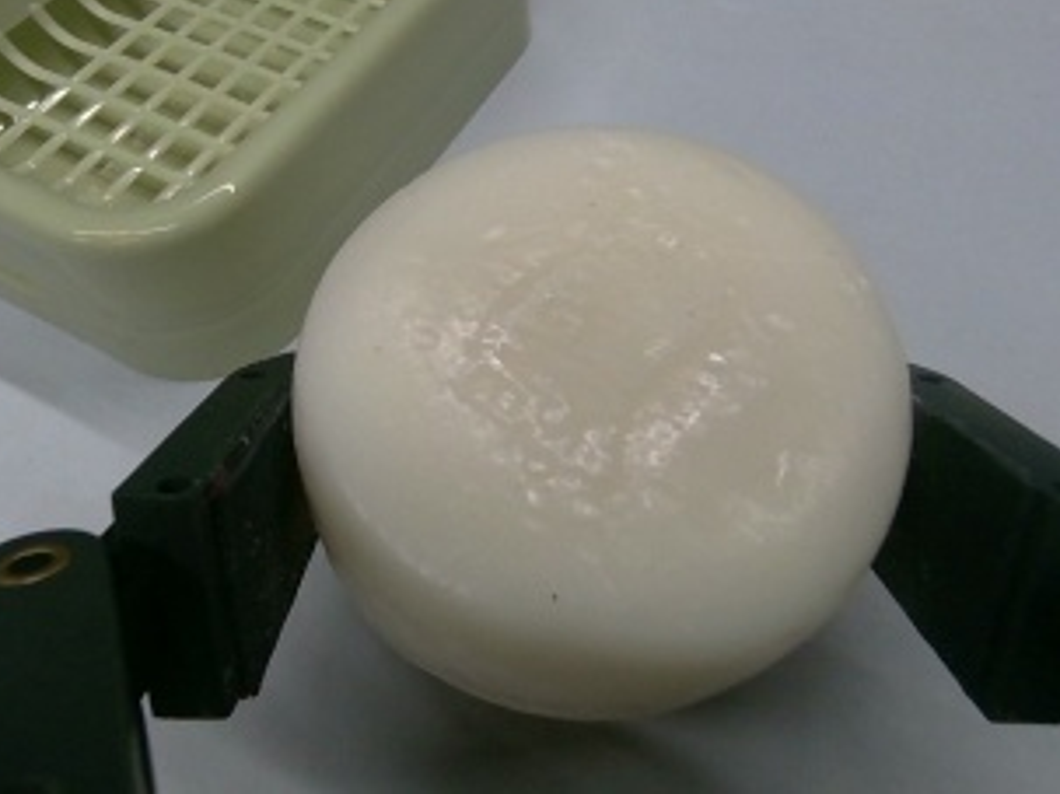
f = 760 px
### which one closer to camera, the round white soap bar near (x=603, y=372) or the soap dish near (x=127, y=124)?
round white soap bar

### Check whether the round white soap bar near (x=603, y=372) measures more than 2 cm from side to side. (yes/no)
Yes

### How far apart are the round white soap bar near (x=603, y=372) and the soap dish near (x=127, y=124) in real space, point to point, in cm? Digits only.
11.5

